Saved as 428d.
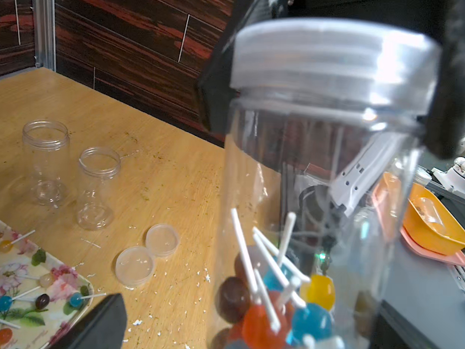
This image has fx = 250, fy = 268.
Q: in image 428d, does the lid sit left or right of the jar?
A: Right.
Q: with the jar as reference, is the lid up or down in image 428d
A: Down.
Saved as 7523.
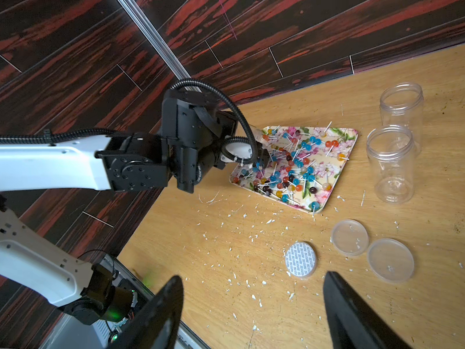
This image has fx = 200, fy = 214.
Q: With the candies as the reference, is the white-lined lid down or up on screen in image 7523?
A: Down.
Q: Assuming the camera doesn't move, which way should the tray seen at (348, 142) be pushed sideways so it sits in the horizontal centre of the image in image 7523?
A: Left.
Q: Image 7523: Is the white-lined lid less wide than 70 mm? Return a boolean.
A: True
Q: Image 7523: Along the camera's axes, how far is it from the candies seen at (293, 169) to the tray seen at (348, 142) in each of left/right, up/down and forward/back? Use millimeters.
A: Right: 114 mm / up: 57 mm / back: 35 mm.
